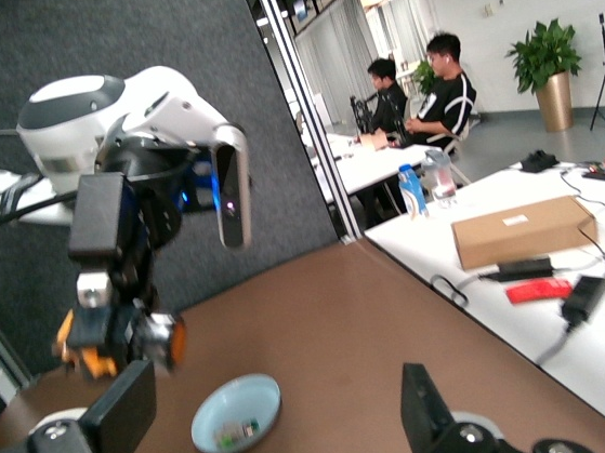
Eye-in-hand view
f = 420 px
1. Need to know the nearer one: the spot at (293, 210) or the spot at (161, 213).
the spot at (161, 213)
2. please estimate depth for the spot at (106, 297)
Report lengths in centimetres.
approximately 30.4 centimetres
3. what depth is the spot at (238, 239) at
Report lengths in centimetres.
approximately 35.7 centimetres
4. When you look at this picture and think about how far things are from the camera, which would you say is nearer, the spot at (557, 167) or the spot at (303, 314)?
the spot at (303, 314)
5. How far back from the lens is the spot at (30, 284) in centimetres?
approximately 134.0 centimetres
